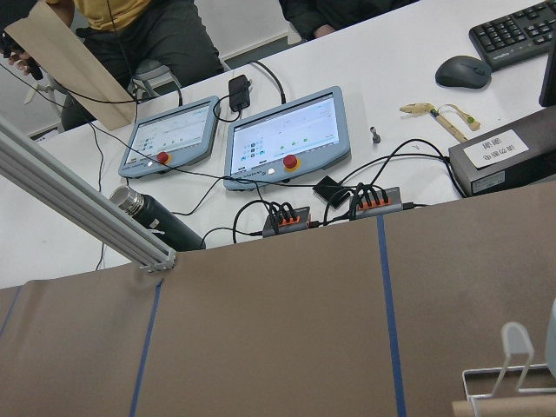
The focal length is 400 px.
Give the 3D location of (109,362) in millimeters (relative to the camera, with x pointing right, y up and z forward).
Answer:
(-283, -261, 672)

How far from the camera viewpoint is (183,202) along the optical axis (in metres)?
0.981

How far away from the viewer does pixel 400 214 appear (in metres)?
0.601

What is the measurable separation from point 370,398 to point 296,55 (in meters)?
0.918

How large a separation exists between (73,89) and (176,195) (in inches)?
20.28

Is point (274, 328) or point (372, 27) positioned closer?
point (274, 328)

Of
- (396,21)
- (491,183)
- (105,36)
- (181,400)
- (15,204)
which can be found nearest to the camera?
(181,400)

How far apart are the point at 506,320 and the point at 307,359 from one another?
25.0 cm

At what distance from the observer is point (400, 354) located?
49.6cm

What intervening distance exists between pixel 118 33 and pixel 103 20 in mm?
64

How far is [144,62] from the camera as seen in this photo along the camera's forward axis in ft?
5.095

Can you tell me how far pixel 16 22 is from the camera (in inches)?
40.52

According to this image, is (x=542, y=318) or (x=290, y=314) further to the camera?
(x=290, y=314)

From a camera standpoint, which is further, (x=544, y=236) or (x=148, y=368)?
(x=148, y=368)

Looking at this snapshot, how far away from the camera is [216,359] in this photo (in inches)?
23.45

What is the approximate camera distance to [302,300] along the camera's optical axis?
59.0 cm

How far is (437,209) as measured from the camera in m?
0.579

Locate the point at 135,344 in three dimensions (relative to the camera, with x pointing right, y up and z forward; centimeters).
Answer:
(-24.1, -23.0, 67.2)

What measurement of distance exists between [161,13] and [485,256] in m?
1.341

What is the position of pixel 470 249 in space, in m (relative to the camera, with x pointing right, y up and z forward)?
(0.252, -0.056, 0.530)

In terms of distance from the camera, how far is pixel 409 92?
2.852 feet

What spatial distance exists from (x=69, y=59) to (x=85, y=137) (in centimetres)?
30.7

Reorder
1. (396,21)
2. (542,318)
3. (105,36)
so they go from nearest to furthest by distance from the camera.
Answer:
1. (542,318)
2. (396,21)
3. (105,36)
